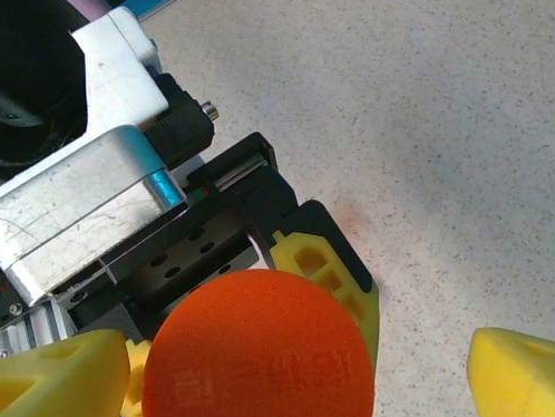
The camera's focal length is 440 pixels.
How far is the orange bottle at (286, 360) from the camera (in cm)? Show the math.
Physical size ≈ 4.7 cm
Endpoints: (147, 360), (369, 360)
Apparent size = 369 - 147 = 222 px
Depth = focal length * physical size / apparent size = 440 * 4.7 / 222 = 9.3 cm
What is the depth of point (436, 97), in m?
0.488
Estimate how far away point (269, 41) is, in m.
0.579
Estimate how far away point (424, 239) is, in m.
0.433
